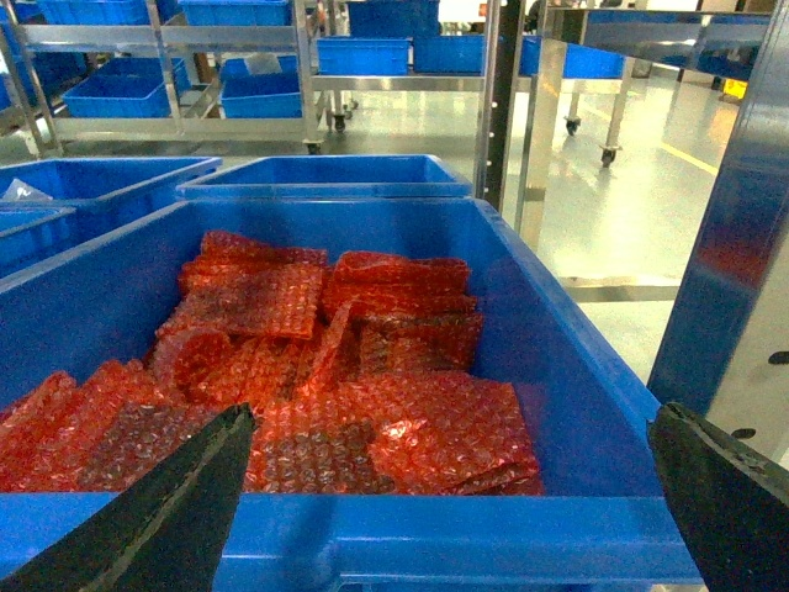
The blue post at pixel (727, 247) lies to the gripper's right.
The along-axis distance from the fingertips to the blue post at pixel (727, 247) works out to five inches.
